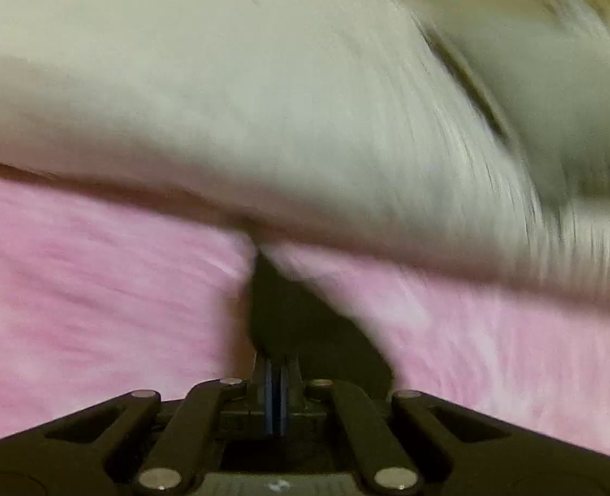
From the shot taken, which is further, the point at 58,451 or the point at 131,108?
the point at 131,108

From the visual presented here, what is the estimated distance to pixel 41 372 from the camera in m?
0.209

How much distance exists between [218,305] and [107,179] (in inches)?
5.65

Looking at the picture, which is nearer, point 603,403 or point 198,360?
point 198,360

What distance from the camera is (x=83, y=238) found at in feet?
0.913

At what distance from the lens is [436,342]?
0.320m

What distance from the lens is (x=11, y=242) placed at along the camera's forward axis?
255mm

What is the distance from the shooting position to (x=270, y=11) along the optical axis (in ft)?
1.299

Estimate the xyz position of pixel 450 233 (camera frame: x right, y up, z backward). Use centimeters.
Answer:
(12.6, 1.4, -33.3)

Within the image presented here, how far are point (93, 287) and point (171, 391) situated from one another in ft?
0.310

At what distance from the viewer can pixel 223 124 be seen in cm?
27.4

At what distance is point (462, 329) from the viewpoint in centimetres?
33.6

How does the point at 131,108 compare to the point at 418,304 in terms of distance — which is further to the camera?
the point at 418,304

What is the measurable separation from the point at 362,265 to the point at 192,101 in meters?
0.192

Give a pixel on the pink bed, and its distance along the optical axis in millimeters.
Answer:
(17,300), 230 millimeters

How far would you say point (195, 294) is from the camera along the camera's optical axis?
0.921 feet

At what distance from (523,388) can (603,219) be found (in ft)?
0.729

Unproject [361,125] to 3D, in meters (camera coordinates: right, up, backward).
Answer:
(0.044, 0.095, -0.302)
